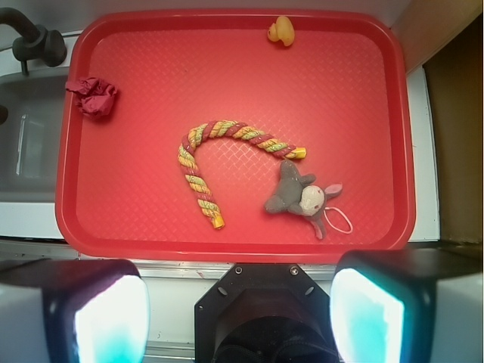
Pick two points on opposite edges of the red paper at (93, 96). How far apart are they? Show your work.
Physical span ≈ 5.4 cm
Edges: (66, 83), (111, 105)
Span in pixels = sqrt((111 - 66)^2 + (105 - 83)^2) = 50 px
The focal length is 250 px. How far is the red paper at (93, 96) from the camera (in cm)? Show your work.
Depth = focal length * physical span / span in pixels = 250 * 5.4 / 50 = 27.0 cm
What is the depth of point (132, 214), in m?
0.295
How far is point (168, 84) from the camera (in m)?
0.308
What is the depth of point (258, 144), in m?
0.289
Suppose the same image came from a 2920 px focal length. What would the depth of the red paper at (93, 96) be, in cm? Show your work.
Depth = focal length * physical span / span in pixels = 2920 * 5.4 / 50 = 315.4 cm
